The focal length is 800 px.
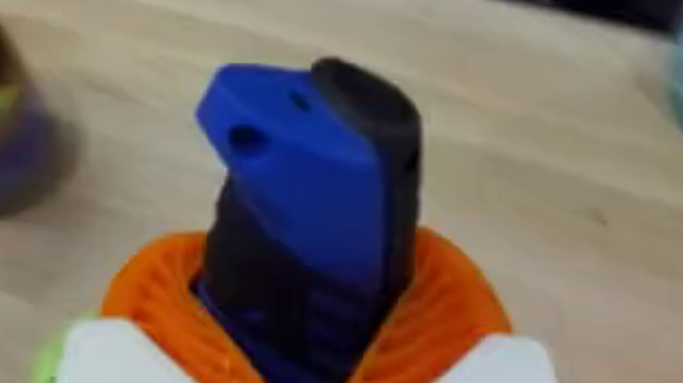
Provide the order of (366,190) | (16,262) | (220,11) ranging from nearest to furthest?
(366,190), (16,262), (220,11)

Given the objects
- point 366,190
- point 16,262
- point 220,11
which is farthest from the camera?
point 220,11

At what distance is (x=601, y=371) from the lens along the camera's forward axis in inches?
20.48

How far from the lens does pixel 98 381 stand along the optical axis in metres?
0.13

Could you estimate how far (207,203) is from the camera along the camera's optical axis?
0.59 m

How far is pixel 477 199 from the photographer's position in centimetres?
58.0

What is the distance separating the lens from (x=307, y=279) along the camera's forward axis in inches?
6.46

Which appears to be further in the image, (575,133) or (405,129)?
(575,133)

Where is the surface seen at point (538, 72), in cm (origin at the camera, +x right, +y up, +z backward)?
(14.9, 9.0, -62.4)

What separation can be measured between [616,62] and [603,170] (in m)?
0.10

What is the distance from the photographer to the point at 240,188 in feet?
0.53

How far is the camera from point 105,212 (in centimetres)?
59.0

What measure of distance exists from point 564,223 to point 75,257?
13.88 inches

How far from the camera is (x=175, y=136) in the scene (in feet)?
2.03

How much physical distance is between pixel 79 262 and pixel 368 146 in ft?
1.52

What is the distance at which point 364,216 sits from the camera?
161 mm

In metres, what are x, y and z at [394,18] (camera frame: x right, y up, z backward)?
(0.042, 0.140, -0.655)

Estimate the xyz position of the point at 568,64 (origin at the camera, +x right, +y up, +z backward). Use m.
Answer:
(0.172, 0.097, -0.626)

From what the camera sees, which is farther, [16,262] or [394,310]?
[16,262]

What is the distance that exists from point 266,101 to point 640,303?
0.44 metres

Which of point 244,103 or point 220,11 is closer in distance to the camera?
point 244,103

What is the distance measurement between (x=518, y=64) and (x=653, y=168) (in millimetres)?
126
